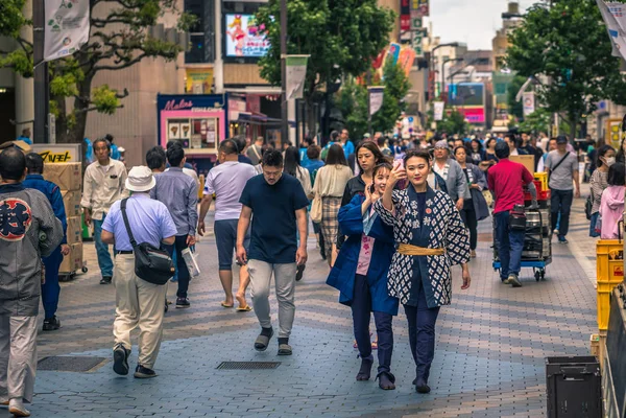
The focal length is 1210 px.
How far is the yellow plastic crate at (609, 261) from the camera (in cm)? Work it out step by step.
Endpoints: (609, 239), (610, 282)
Actual size: about 31.8 cm
Size in the image = sqrt((610 - 609)^2 + (282 - 239)^2) = 43 px
Distance = focal length * actual size / size in the image = 1210 * 31.8 / 43 = 894.8 cm
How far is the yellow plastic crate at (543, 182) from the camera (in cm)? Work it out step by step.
Endpoints: (541, 171), (542, 190)
Actual size: about 25.2 cm
Size in the image = sqrt((542 - 541)^2 + (190 - 171)^2) = 19 px
Distance = focal length * actual size / size in the image = 1210 * 25.2 / 19 = 1604.8 cm
